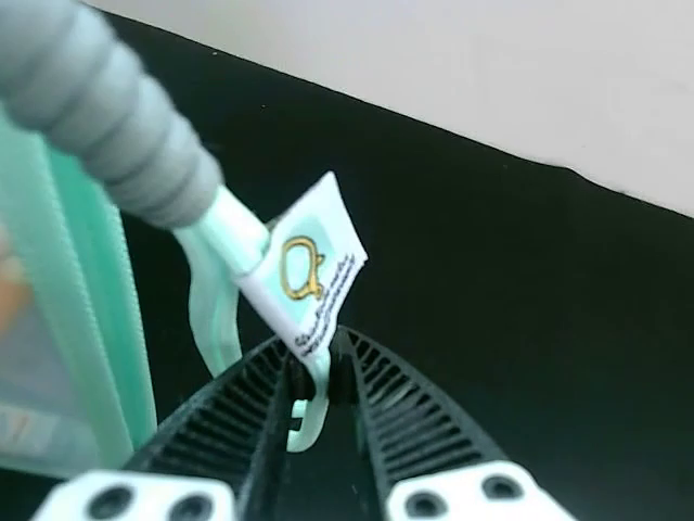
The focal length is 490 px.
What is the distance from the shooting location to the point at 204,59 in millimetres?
371

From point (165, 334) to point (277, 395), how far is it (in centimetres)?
16.9

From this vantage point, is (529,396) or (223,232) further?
(529,396)

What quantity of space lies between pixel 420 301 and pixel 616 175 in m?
0.195

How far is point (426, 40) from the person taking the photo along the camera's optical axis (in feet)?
1.088

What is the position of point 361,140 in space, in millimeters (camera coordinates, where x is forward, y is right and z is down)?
(357, 2, -88)

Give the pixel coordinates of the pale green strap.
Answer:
(207, 305)

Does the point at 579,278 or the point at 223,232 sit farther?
the point at 579,278

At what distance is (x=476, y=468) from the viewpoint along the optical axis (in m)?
0.080

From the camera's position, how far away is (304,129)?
352 millimetres

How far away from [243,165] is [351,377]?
23.6 centimetres

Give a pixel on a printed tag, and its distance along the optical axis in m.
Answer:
(306, 272), 0.106 m

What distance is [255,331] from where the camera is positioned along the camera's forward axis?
0.264m

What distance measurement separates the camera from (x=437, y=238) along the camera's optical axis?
321 millimetres

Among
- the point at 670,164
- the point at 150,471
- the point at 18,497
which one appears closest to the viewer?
the point at 150,471

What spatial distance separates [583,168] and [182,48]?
0.318 metres

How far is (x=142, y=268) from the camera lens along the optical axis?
0.888 feet

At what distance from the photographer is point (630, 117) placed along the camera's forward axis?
33.4 centimetres

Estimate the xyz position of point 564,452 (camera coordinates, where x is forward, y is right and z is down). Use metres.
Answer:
(0.258, 0.108, 0.101)
